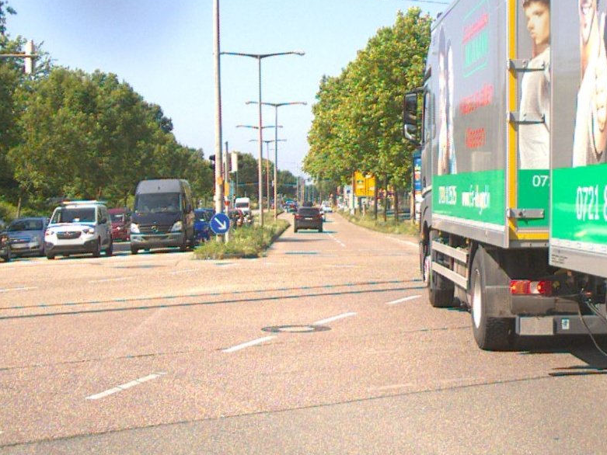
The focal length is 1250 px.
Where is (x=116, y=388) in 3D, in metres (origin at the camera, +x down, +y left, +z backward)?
(1.31, 1.59, -10.79)

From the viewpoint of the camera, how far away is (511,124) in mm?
10509

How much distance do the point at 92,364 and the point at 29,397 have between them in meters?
1.89

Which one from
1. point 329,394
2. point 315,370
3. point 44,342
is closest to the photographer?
point 329,394

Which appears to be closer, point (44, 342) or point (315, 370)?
point (315, 370)

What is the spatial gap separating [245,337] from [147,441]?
5940 mm

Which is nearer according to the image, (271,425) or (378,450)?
(378,450)

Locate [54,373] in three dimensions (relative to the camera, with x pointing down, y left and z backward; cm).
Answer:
(131, 234, -1185)

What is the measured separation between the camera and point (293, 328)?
50.1 ft

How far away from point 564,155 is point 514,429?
186cm

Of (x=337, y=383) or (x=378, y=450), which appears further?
(x=337, y=383)

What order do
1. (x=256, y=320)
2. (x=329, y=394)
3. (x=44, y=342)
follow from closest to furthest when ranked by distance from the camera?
(x=329, y=394) → (x=44, y=342) → (x=256, y=320)

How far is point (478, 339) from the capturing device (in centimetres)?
1367

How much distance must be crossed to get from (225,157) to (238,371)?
28.7 m

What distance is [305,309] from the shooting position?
1762cm

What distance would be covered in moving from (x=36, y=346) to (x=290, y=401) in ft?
16.2

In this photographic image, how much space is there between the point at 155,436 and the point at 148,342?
222 inches

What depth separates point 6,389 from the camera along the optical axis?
11.0 metres

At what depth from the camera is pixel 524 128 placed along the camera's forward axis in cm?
1052

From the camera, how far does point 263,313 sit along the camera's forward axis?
56.5 ft

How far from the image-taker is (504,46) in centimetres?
1054

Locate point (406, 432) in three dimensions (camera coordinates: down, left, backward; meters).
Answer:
(1.32, -0.69, -8.47)

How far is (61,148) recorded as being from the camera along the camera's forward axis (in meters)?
72.8
